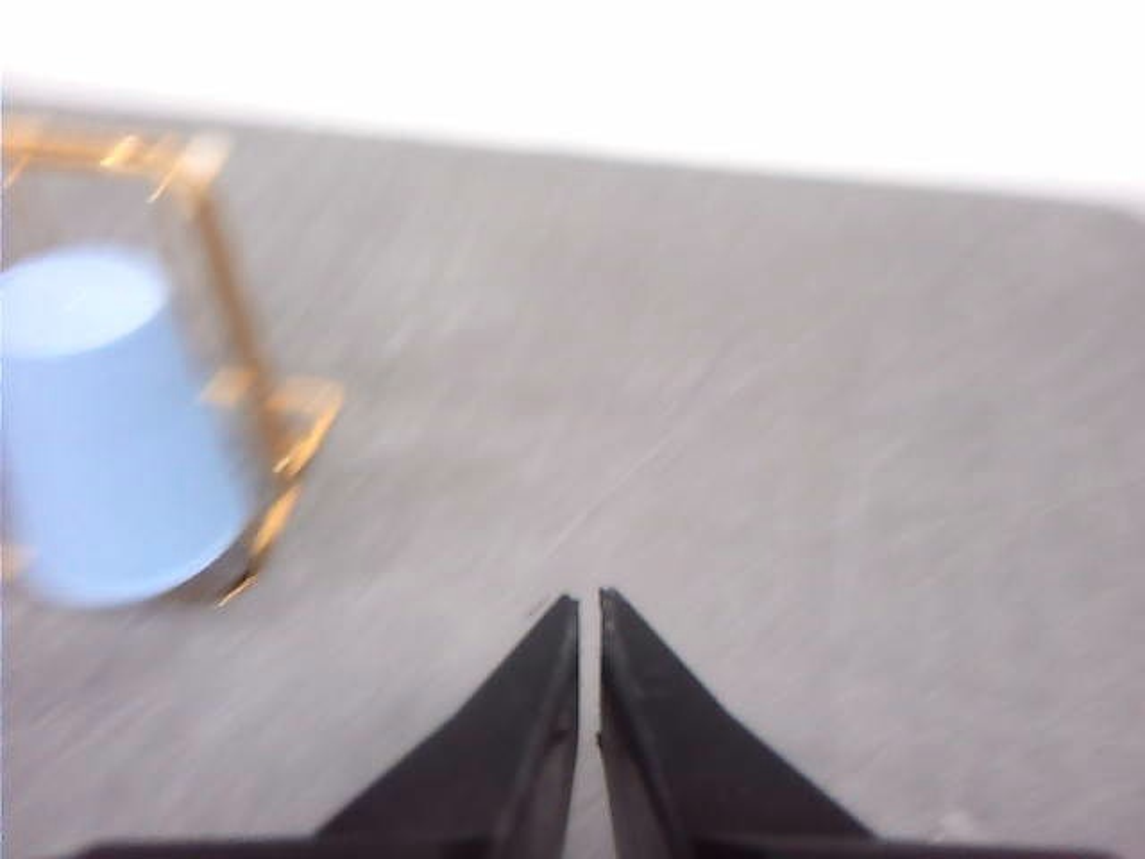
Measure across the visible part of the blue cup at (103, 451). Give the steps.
Actual size: about 12.7 cm
Edge pixels: (23, 261), (162, 591)
Size in the image = sqrt((162 - 23)^2 + (591 - 261)^2) = 358 px
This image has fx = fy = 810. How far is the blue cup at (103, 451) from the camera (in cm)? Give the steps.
Distance = focal length * actual size / size in the image = 810 * 12.7 / 358 = 28.7 cm
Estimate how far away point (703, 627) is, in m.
0.359
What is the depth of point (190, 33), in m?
0.661
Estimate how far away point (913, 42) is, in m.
0.599
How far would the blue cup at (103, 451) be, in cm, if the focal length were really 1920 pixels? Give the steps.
Distance = focal length * actual size / size in the image = 1920 * 12.7 / 358 = 68.1 cm
